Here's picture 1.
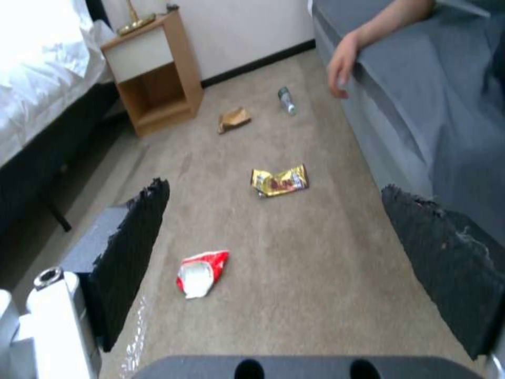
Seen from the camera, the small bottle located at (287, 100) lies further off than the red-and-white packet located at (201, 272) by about 20.5 inches.
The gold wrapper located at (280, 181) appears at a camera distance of 36.0 inches.
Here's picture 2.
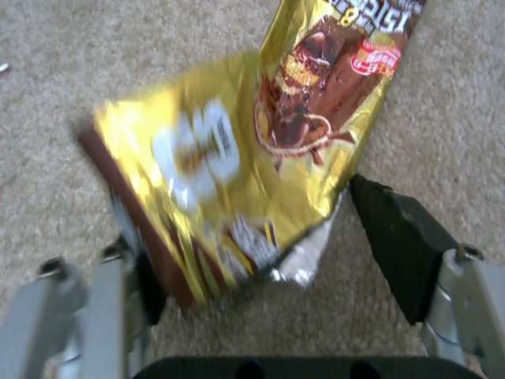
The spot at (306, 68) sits 5.6 inches from the camera.
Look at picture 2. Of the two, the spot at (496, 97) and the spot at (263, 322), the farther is the spot at (496, 97).
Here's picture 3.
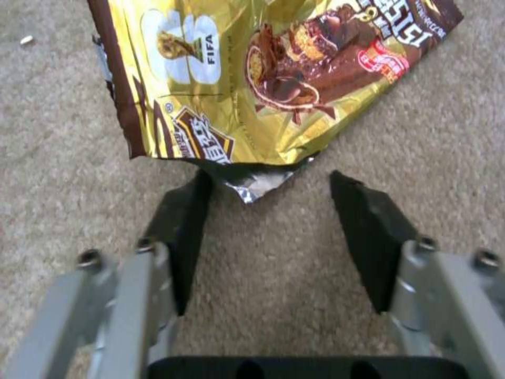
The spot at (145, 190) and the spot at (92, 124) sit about 1.8 inches from each other.
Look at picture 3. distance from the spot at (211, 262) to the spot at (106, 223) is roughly 2.1 inches
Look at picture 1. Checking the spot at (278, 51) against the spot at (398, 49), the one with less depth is the spot at (398, 49).
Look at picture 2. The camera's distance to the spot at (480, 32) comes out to 6.2 inches.
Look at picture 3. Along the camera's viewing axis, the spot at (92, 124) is 5.5 inches out.
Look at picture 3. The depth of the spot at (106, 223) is 4.9 inches.
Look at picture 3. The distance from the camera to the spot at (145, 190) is 5.1 inches.
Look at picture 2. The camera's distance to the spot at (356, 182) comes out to 4.8 inches.
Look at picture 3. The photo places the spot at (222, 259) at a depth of 4.8 inches.
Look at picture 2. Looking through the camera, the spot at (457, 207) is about 4.9 inches away.
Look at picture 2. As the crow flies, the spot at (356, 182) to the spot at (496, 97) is 3.8 inches.
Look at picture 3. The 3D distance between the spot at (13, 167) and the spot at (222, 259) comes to 4.6 inches.
